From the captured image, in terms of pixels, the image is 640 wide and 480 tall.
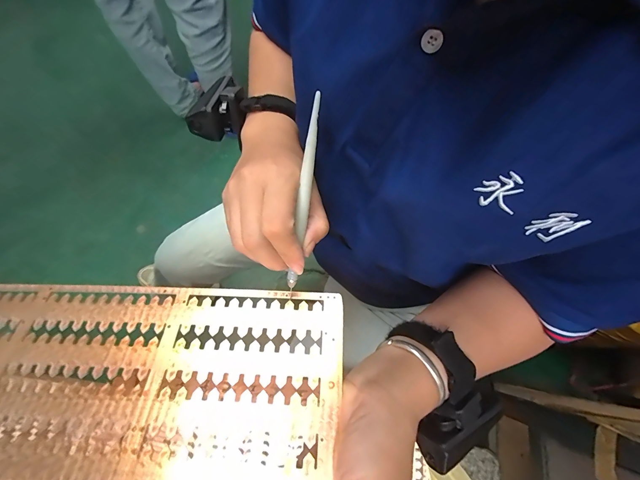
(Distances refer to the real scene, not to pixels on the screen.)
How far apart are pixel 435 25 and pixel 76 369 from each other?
322 millimetres

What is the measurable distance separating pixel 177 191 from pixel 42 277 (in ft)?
1.718

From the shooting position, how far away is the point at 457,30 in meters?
0.159

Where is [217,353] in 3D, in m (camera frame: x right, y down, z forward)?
(-0.075, 0.082, 0.217)

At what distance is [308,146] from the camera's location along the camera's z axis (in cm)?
20.9

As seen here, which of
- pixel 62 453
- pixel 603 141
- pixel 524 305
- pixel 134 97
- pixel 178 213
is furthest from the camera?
pixel 134 97

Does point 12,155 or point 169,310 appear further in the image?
point 12,155

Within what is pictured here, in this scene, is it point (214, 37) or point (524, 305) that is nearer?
point (524, 305)

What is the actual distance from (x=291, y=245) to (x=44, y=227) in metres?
1.314

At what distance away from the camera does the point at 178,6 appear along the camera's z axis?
73.9 centimetres

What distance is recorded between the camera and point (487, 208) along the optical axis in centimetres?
18.1

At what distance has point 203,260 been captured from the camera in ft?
1.794

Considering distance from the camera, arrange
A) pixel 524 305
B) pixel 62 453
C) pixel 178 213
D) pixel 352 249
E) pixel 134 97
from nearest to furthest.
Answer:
pixel 62 453 < pixel 524 305 < pixel 352 249 < pixel 178 213 < pixel 134 97

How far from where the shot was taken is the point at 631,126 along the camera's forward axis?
0.136 meters

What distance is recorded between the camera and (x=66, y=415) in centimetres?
19.7

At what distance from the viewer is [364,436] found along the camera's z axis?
0.552ft

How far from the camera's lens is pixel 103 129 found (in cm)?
119.2

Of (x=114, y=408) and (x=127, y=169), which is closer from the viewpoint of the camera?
(x=114, y=408)

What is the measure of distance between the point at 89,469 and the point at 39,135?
1.382 meters

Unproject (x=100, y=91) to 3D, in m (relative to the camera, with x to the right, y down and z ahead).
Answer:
(-0.846, -0.572, 1.152)

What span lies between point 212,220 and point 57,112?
43.16 inches

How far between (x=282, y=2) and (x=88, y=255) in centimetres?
116.9

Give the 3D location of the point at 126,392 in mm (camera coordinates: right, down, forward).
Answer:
(-132, 104, 203)
